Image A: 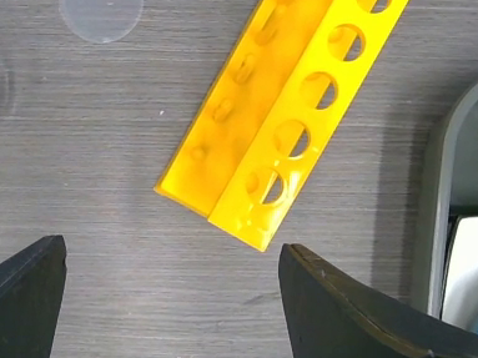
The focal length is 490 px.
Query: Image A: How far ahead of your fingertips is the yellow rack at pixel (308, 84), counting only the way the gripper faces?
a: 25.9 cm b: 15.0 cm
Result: b: 15.0 cm
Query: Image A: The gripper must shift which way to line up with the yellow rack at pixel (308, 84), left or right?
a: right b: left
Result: a: right
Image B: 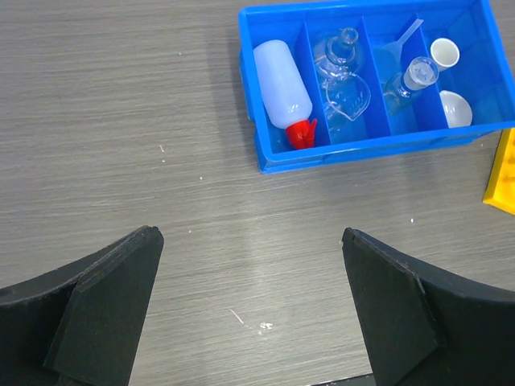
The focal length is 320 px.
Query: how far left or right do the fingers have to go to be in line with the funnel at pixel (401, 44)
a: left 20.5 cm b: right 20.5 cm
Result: b: right 20.5 cm
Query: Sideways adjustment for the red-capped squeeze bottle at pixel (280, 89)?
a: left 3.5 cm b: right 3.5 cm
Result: b: right 3.5 cm
